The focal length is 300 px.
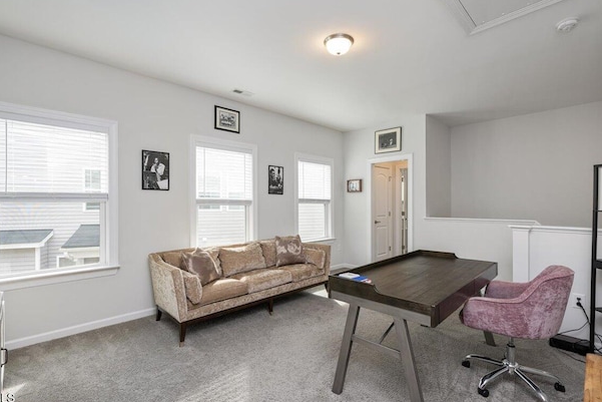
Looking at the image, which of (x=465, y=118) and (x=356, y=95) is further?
(x=465, y=118)

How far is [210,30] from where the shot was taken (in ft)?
8.47

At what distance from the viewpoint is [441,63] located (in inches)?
124

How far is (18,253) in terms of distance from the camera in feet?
9.07

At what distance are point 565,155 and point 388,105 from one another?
2825 millimetres

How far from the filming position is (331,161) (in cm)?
586

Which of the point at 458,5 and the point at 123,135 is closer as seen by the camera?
the point at 458,5

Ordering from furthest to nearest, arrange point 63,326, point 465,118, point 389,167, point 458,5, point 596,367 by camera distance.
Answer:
point 389,167, point 465,118, point 63,326, point 458,5, point 596,367

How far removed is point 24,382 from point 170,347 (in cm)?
100

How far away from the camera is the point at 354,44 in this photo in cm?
281

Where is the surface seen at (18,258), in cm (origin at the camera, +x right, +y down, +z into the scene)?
(-259, 52, 276)

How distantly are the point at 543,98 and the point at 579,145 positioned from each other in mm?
1026

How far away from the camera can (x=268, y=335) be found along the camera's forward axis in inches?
118

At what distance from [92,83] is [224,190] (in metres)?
1.89

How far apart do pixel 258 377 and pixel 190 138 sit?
2.86 m

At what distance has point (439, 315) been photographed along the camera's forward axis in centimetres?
164

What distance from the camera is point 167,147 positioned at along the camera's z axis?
3663 mm

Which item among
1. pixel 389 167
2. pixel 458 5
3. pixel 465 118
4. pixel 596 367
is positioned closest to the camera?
pixel 596 367

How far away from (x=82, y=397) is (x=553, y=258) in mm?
4139

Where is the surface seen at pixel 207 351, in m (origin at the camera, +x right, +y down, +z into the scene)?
(-0.83, 1.34, 2.68)

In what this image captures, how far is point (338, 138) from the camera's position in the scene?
603cm

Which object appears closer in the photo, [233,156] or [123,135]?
[123,135]

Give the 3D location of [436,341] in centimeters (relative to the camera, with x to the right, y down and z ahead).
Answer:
(127, 132, 283)
